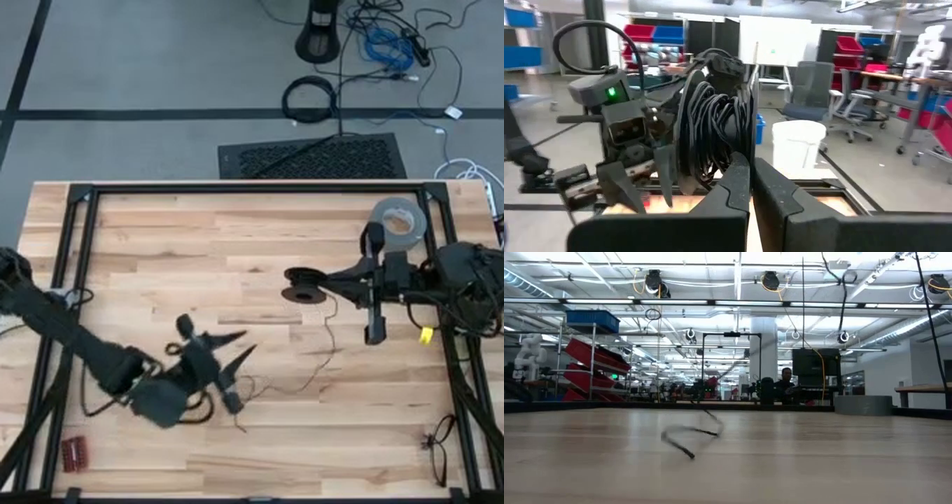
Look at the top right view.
Measured from the camera, the surface at (514, 52) is 10 ft away.
The depth of the surface at (916, 100) is 9 ft.
Of the pair the surface at (872, 146) and the surface at (578, 199), the one farther out is the surface at (872, 146).
From the viewpoint of this photo, the surface at (870, 114) is 11 ft away.
Of the surface at (861, 128) and the surface at (574, 12), the more remote from the camera is the surface at (574, 12).
